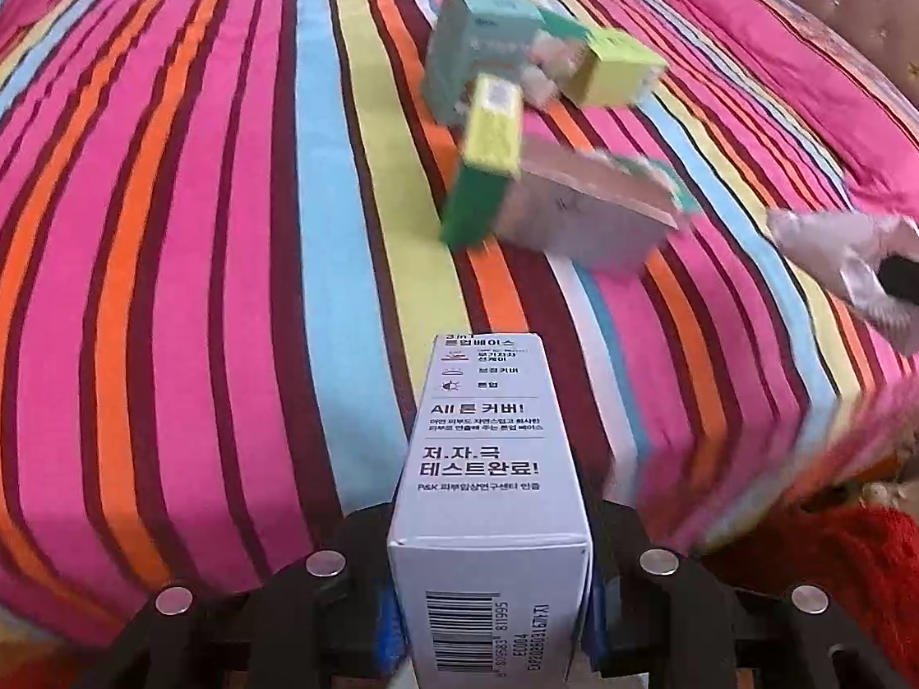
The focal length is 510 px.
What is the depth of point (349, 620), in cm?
6.8
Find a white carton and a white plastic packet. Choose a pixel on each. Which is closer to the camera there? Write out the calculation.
White carton: at (488, 525), depth ≈ 6.9 cm
White plastic packet: at (840, 251), depth ≈ 17.4 cm
Compare the depths: 6.9 < 17.4
Closer: white carton
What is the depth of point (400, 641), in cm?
7.3
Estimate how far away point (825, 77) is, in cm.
54.5
